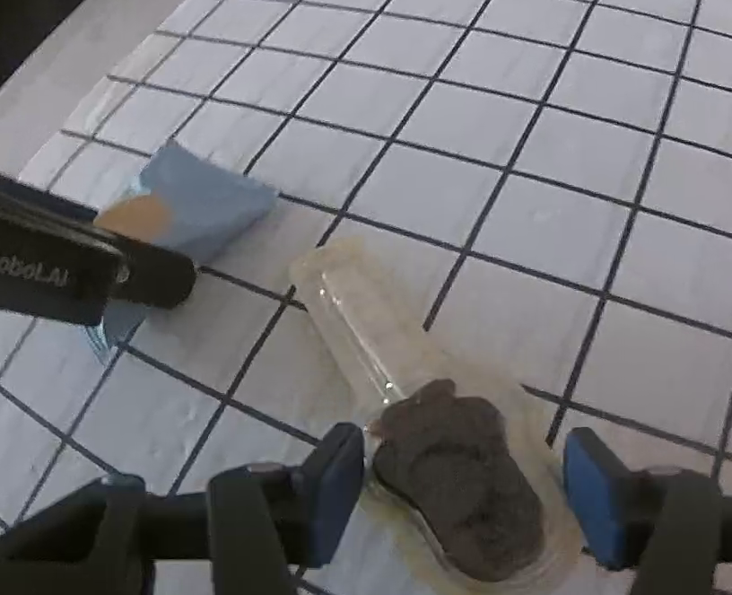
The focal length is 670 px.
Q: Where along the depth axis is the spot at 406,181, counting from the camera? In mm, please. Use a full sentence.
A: In this image, the depth of the spot at 406,181 is roughly 238 mm.
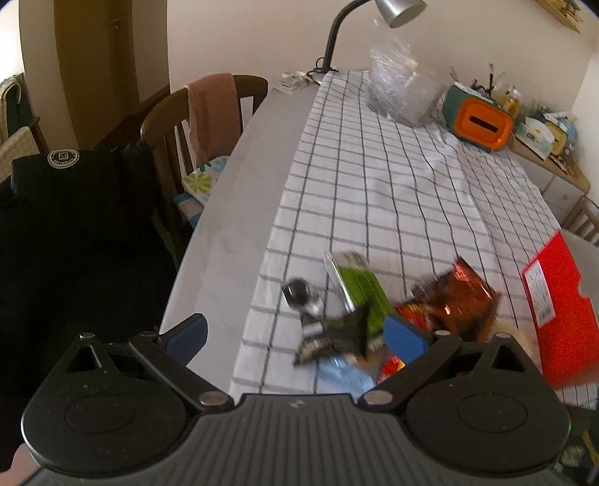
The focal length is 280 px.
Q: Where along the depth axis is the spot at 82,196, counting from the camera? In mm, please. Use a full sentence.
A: In this image, the depth of the spot at 82,196 is roughly 417 mm.
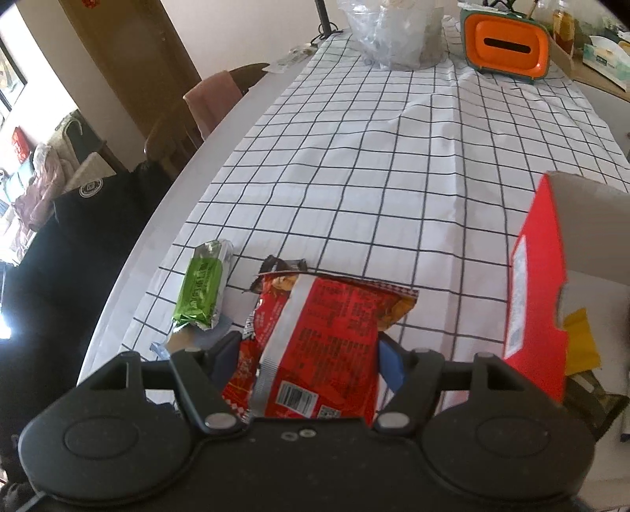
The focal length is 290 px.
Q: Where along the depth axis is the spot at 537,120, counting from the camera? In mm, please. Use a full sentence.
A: In this image, the depth of the spot at 537,120 is roughly 325 mm.
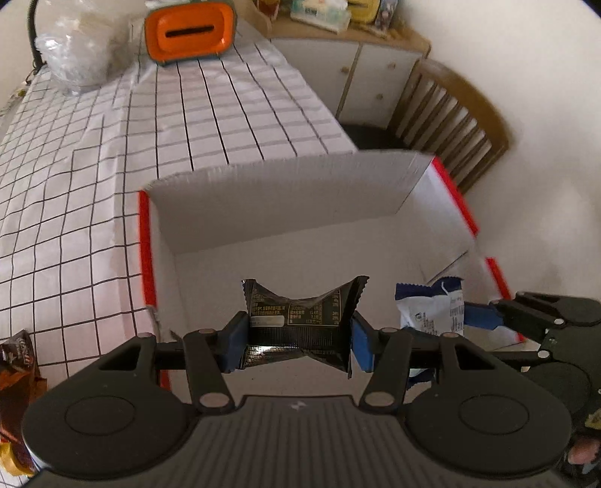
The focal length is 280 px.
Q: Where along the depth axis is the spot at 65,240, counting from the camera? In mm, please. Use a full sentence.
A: In this image, the depth of the spot at 65,240 is roughly 255 mm.
